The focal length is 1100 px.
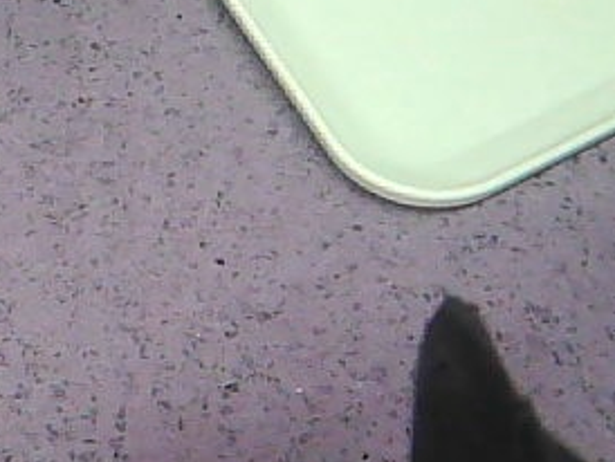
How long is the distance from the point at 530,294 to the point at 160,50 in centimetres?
13.5

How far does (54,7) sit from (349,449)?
170mm

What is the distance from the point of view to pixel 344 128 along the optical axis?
335 millimetres

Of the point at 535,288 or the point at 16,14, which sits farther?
the point at 16,14

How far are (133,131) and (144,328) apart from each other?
0.214 ft

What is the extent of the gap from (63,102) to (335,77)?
0.280 feet

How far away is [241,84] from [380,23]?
0.164 ft

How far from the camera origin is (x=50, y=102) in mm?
336

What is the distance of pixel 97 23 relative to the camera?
0.350m

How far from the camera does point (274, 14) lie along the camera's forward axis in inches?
14.00

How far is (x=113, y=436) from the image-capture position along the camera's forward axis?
0.290 m

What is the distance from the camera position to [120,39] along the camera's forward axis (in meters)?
0.348

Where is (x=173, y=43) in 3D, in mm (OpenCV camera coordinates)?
(-43, -60, 350)

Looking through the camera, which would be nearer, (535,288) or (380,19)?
(535,288)

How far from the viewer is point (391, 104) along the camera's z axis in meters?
0.345

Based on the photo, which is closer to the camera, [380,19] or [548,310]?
[548,310]

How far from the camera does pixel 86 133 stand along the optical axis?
0.331m

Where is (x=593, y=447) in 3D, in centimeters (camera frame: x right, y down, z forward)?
(7.4, 5.6, 30.2)

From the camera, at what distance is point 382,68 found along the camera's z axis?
0.350 m

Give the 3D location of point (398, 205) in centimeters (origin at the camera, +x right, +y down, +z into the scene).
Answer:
(2.6, -0.8, 33.0)

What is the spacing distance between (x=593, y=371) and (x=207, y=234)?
0.366 ft
